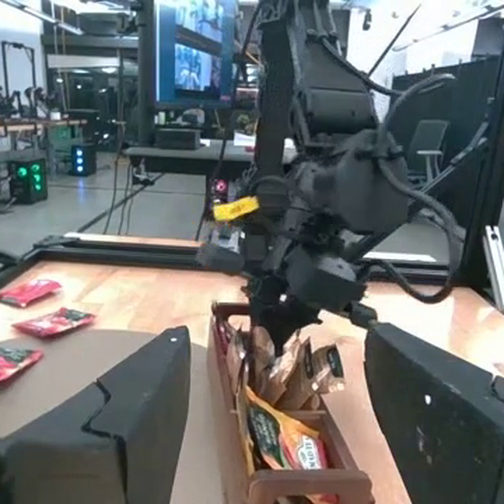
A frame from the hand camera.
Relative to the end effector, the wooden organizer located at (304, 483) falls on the right.
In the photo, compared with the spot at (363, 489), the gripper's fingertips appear higher.
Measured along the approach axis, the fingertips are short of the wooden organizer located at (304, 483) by 0.090 meters.
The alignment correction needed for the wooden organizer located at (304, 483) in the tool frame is 0.028 meters right and 0.142 meters down.
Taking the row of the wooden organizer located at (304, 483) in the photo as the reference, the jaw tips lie above it.
